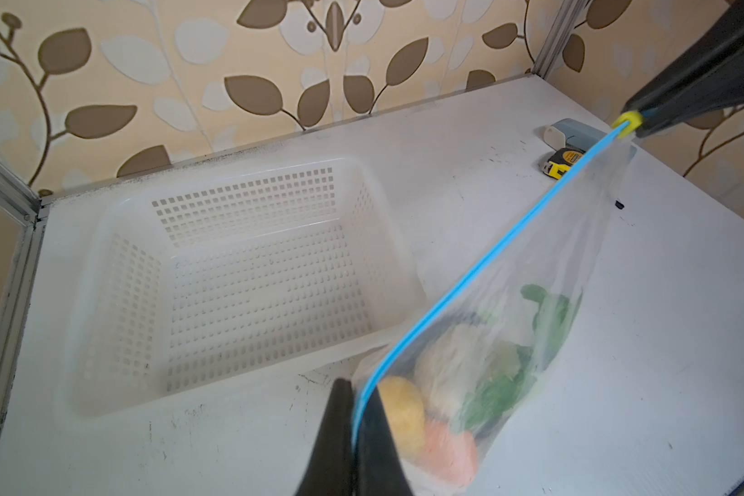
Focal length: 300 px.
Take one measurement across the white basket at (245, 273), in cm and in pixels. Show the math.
Physical span ≈ 34.6 cm
Edge pixels: (77, 312), (402, 241)
Apparent span = √((402 - 77)² + (312 - 241)²) = 333 px
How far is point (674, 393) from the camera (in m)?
0.368
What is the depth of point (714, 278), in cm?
45.9
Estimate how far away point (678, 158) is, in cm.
63.9
